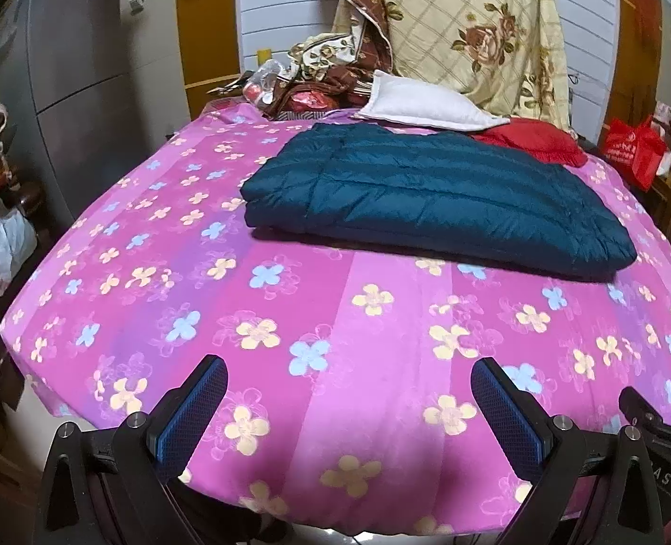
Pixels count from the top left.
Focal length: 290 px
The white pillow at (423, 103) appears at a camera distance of 71.3 centimetres.
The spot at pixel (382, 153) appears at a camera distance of 36.5 centimetres.
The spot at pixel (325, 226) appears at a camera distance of 32.9 centimetres.
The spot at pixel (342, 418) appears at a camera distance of 20.8 centimetres.
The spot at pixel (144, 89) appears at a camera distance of 116.8 centimetres.
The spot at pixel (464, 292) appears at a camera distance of 29.7 centimetres.
